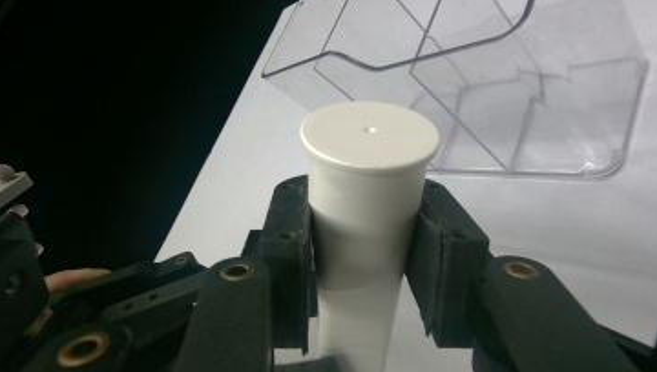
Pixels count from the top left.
- white tube visible? Answer yes or no.
= yes
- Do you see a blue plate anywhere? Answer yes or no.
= no
